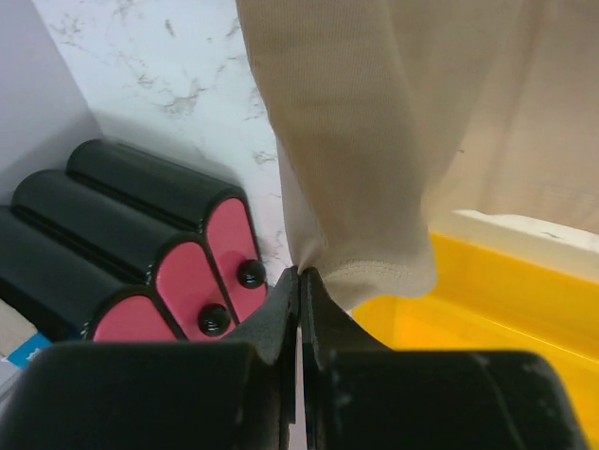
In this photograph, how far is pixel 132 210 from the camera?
1.050 ft

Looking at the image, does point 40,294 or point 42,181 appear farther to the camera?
point 42,181

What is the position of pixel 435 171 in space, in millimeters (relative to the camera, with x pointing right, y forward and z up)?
(78, 210, 30)

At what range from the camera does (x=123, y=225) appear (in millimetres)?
306

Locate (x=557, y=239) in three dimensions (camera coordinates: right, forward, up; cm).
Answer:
(14.8, 20.8, -0.8)

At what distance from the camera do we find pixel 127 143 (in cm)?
41.0

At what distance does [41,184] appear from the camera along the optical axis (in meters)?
0.350

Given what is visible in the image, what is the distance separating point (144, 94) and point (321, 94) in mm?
239

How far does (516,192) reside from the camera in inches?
8.03

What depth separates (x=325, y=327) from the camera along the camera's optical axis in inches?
3.38

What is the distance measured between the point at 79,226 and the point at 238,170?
5.57 inches

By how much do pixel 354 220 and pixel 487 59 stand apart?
0.311 ft

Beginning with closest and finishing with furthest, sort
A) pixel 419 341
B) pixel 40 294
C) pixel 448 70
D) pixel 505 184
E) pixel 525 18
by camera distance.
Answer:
pixel 525 18 < pixel 448 70 < pixel 505 184 < pixel 40 294 < pixel 419 341

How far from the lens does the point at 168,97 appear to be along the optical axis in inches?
12.47

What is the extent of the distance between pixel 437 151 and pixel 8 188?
0.386m

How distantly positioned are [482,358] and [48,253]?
0.335m

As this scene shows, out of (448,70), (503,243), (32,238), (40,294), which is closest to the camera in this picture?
(448,70)

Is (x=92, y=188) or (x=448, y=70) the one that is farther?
(x=92, y=188)

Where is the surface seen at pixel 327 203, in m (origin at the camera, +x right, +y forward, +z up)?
(0.013, 0.165, 0.010)

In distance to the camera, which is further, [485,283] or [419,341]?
[419,341]

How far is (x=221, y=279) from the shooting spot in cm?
35.7

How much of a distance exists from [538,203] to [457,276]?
60mm

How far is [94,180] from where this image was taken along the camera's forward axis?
0.362 m
